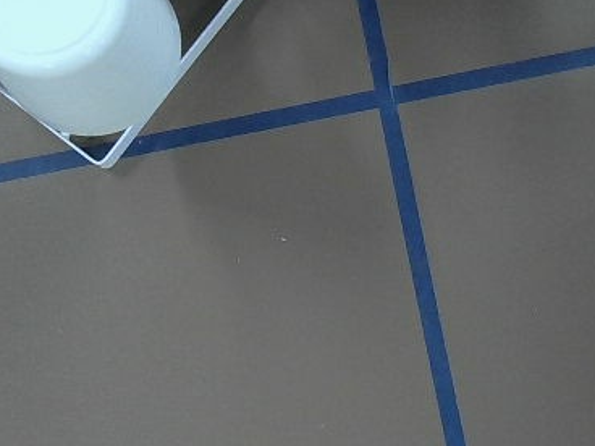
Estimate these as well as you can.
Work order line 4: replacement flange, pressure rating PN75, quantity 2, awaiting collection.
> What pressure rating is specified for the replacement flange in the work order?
PN75
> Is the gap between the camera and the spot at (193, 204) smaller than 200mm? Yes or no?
no
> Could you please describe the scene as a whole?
A plain grey surface fills most of the view and is divided by two blue strips that cross towards the upper right. At the upper left, a smooth, rounded white object appears with a thin white frame that comes to a corner below it. The rest of the surface is largely empty apart from a few tiny specks.
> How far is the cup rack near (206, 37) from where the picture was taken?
about 403mm
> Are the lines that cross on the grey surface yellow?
No, the lines are blue.
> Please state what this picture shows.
The picture shows a grey surface marked with crossing blue lines, with a rounded white object and a thin white frame at the upper left.
